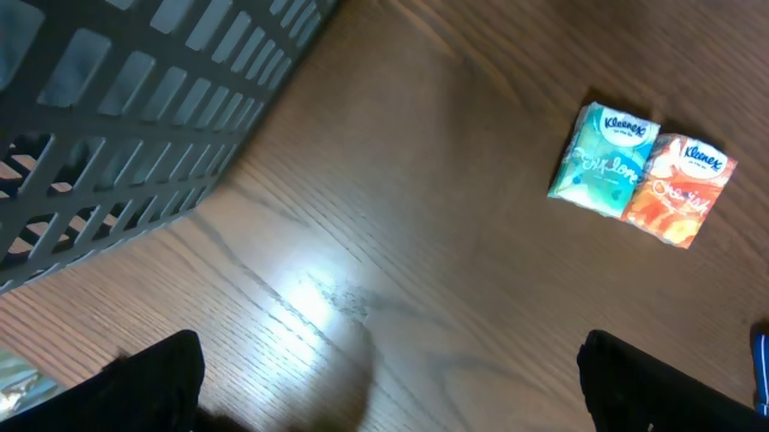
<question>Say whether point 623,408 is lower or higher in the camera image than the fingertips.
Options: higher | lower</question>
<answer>lower</answer>
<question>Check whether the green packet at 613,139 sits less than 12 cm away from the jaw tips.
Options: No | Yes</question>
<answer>No</answer>
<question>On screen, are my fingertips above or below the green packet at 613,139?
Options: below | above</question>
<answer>below</answer>
